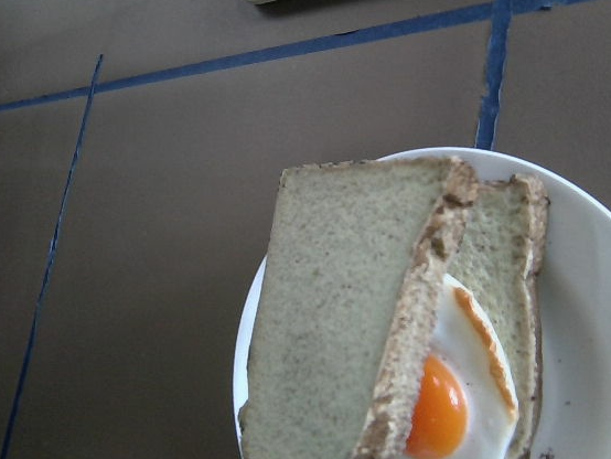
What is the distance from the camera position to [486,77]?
10.09 inches

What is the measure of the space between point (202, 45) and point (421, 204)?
1.041ft

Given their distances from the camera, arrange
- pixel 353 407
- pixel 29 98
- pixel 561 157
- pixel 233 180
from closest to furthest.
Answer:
1. pixel 353 407
2. pixel 561 157
3. pixel 233 180
4. pixel 29 98

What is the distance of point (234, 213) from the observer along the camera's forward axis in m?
0.349

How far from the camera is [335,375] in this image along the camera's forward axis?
153mm

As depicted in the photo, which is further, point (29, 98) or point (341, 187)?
point (29, 98)

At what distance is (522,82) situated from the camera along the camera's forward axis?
24.5 centimetres

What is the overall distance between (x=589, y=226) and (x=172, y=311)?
27.5cm

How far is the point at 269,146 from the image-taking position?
1.117 ft

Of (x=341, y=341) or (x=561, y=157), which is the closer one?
(x=341, y=341)

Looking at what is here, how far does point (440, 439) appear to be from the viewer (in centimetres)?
19.6

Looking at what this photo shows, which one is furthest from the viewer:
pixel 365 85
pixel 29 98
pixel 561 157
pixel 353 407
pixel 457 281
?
pixel 29 98

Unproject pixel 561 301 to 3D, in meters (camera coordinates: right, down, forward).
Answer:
(0.100, 0.028, 0.199)

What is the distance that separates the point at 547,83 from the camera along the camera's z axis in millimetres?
238

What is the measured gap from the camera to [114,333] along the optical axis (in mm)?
404

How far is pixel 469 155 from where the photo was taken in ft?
0.715

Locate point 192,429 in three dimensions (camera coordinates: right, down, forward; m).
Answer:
(-0.073, 0.129, 0.332)

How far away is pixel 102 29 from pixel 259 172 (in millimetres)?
303

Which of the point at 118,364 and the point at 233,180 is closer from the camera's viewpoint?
the point at 233,180

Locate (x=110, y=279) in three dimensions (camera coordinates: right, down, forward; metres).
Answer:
(-0.160, 0.041, 0.421)

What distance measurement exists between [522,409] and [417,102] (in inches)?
6.44

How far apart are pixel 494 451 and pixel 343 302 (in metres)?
0.089

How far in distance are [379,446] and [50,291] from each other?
425mm
